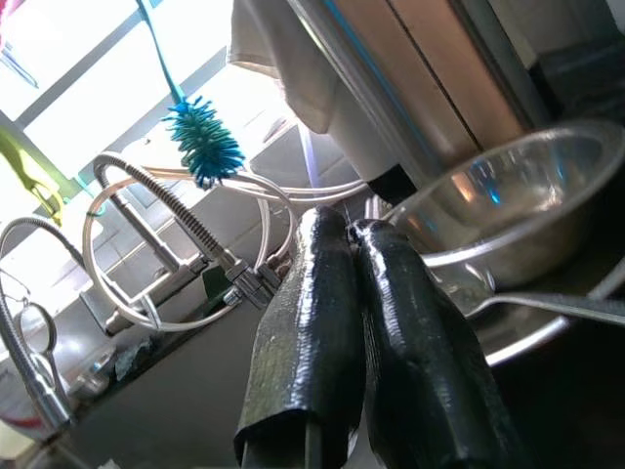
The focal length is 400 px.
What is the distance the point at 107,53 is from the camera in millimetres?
521

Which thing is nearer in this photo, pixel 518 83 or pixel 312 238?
pixel 312 238

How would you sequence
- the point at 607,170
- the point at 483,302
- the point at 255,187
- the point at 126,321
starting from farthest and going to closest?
the point at 126,321 > the point at 255,187 > the point at 483,302 > the point at 607,170

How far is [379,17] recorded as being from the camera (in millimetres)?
258

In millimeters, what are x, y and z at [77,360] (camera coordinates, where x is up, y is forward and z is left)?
(-207, 589, 367)

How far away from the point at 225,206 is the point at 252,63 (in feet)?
0.684

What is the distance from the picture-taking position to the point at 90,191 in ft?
1.725

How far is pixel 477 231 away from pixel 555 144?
0.209 feet

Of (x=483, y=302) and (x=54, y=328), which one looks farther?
(x=54, y=328)

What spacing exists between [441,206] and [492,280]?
0.259ft

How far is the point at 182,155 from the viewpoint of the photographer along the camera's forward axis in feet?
1.240

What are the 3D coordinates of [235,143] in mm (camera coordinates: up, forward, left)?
(83, 374, 75)

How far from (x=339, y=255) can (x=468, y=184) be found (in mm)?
199

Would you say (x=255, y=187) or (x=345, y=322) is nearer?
(x=345, y=322)

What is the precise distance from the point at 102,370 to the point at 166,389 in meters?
0.099

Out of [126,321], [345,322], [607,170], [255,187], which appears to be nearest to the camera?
[345,322]

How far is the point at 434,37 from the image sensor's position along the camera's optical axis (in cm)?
25.5

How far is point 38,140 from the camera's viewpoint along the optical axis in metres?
0.527

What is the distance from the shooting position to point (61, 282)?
648 mm

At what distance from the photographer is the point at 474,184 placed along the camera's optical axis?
0.800 ft

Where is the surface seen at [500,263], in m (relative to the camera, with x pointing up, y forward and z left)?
(-0.016, 0.172, -0.085)

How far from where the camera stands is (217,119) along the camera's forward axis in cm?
37.8

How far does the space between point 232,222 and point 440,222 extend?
36.6 centimetres
